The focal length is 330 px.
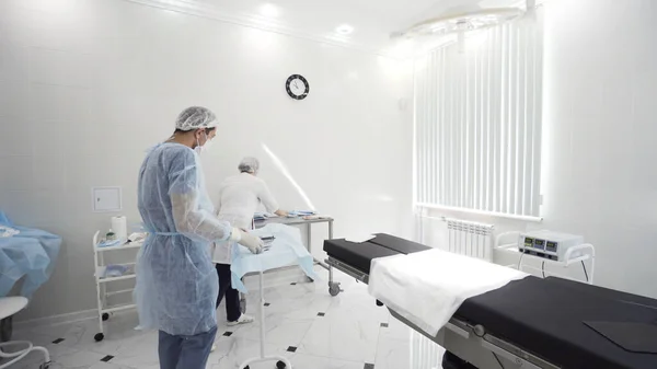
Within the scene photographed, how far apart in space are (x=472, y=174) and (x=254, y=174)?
244 cm

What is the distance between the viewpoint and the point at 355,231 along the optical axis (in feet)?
14.1

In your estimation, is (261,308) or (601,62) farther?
(601,62)

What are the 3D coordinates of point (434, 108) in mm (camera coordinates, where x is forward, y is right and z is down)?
(4285, 1358, -971)

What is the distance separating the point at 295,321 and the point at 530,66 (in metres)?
3.18

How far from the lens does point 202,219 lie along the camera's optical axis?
4.85ft

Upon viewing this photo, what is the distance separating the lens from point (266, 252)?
1.95 meters

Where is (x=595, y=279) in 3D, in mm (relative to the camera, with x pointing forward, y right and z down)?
(2797, 2236, 799)

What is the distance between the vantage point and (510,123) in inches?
132

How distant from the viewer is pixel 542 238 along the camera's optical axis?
2326 mm

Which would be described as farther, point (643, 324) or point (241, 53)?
point (241, 53)

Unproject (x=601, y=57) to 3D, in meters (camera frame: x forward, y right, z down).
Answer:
(2.69, 2.20, -1.02)

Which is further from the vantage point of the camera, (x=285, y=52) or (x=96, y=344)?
(x=285, y=52)

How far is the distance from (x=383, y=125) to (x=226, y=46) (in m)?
2.18

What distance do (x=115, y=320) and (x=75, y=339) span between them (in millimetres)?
335

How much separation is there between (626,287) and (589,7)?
2277 millimetres

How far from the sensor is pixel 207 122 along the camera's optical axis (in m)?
1.76

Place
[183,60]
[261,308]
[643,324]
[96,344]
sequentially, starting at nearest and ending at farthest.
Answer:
[643,324] < [261,308] < [96,344] < [183,60]

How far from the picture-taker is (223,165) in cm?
344

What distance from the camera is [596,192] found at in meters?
2.76

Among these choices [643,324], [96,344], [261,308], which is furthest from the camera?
[96,344]

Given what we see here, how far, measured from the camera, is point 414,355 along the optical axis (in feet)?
7.81

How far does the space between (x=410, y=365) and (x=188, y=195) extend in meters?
1.84
